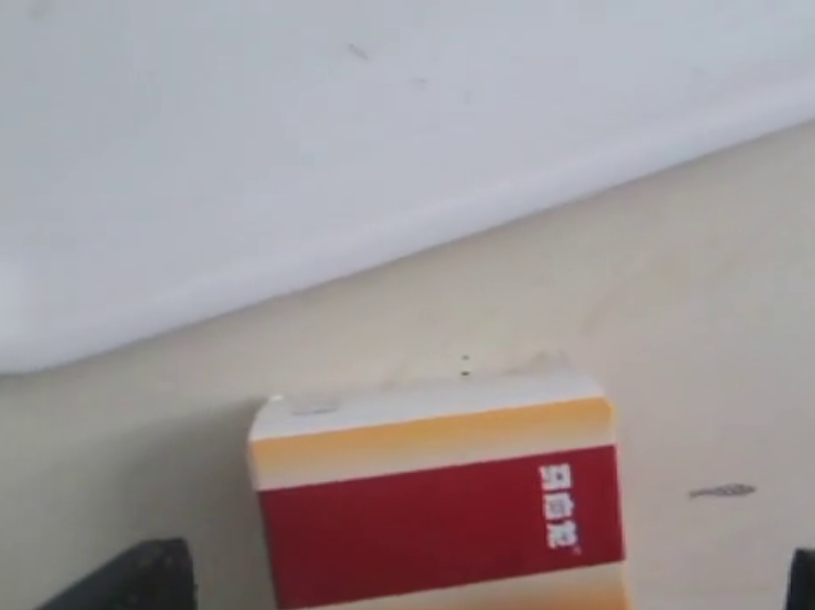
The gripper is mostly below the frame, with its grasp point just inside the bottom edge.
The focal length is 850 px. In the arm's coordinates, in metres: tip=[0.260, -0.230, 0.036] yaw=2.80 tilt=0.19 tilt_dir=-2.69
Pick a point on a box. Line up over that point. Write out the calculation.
Box: at (443, 522)
Where the gripper would land: (486, 548)
Gap right in the picture ≈ -0.007 m
Gap up in the picture ≈ 0.004 m
Picture right, in the arm's axes = (cos(yaw), sin(yaw)) = (cos(2.80), sin(2.80)) = (-0.942, 0.335)
Picture up, in the arm's axes = (-sin(yaw), cos(yaw)) = (-0.335, -0.942)
Move = gap right * picture right + gap up * picture up = -0.007 * (-0.942, 0.335) + 0.004 * (-0.335, -0.942) = (0.005, -0.006) m
Target = tip + move = (0.260, -0.230) + (0.005, -0.006) = (0.265, -0.236) m
Length of the move = sqrt(0.005^2 + (-0.006)^2) = 0.008 m
Lined up already (within 0.02 m)? 0.008 < 0.02, so yes
